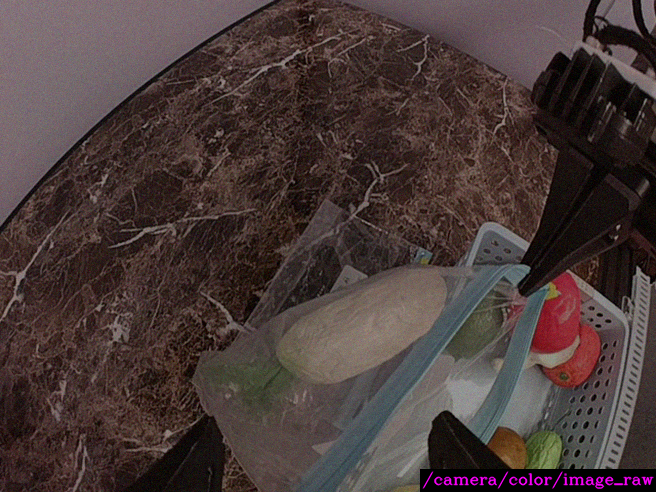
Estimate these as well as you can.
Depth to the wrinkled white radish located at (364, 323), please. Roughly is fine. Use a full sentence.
The distance between the lens and the wrinkled white radish located at (364, 323) is 22 cm.
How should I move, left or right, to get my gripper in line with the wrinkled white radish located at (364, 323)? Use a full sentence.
The wrinkled white radish located at (364, 323) is positioned to the gripper's right.
